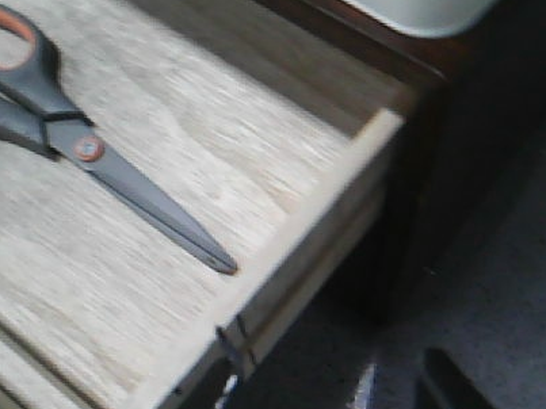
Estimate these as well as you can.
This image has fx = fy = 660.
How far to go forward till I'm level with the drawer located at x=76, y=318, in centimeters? Around 11.7 cm to go.
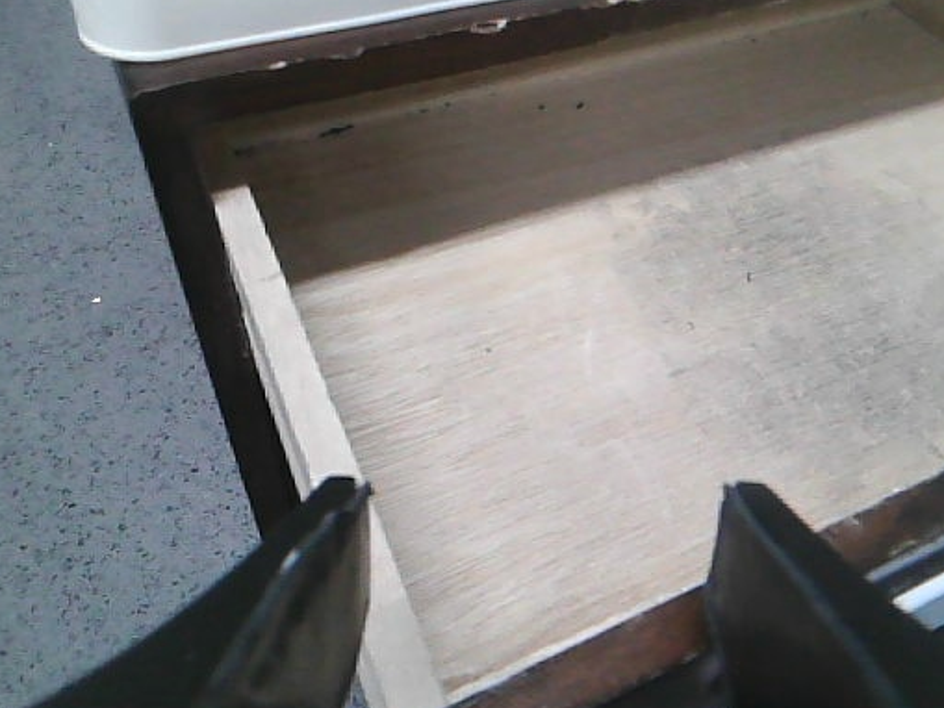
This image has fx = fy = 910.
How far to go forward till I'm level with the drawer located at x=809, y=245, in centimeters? Around 18.8 cm to go.
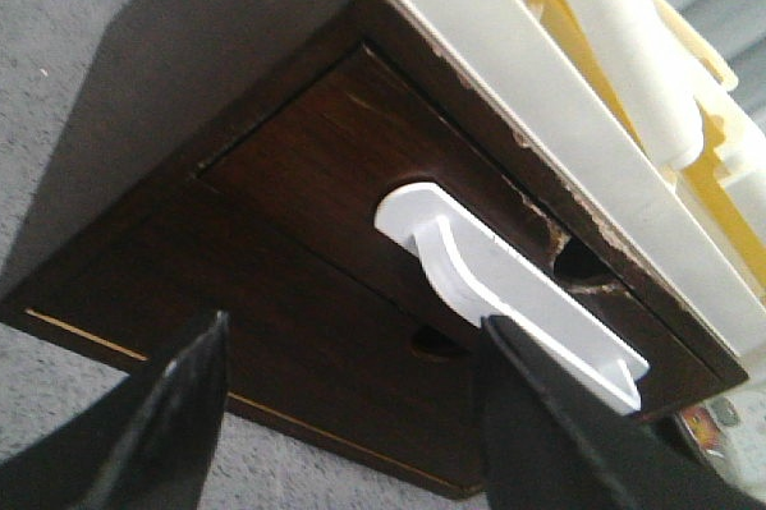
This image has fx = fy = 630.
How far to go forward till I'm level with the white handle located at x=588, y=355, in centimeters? Around 16.2 cm to go.
